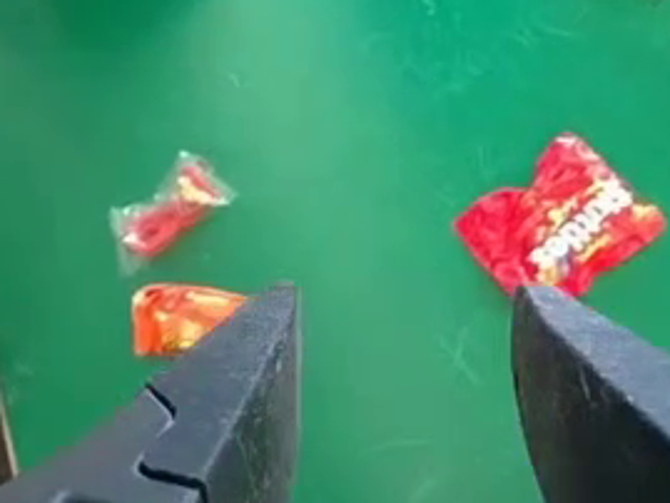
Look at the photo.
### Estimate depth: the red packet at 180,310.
41.2 cm

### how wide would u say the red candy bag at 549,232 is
5.3 cm

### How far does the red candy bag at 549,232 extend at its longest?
7.8 cm

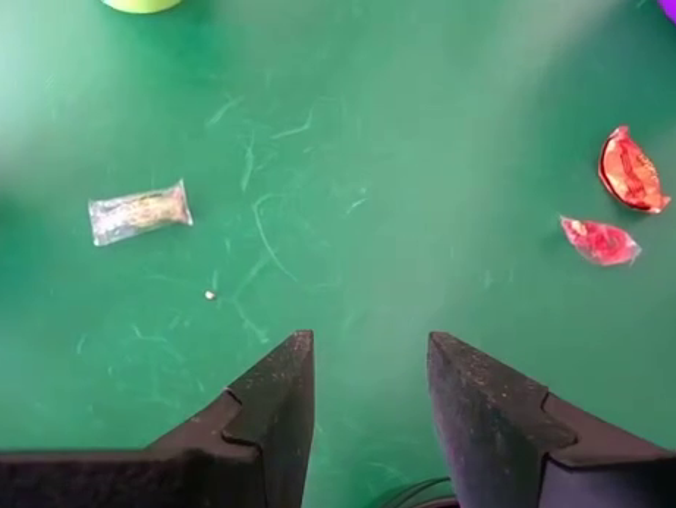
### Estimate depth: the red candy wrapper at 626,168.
38.9 cm

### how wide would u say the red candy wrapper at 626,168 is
4.0 cm

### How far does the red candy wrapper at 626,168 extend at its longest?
6.9 cm

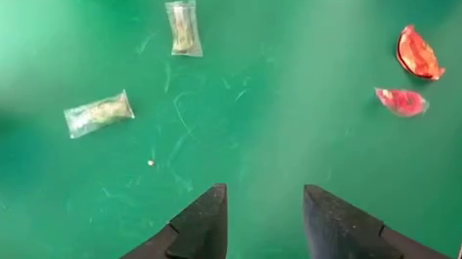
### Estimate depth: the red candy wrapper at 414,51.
39.5 cm

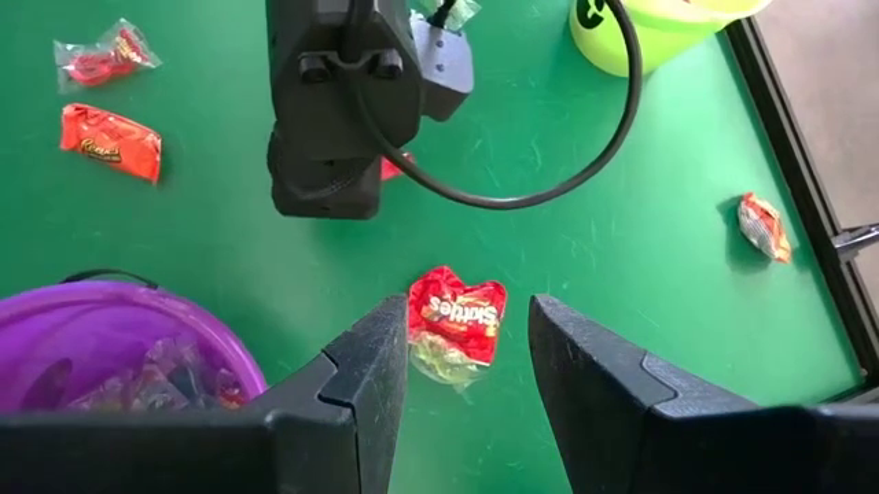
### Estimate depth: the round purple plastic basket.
24.3 cm

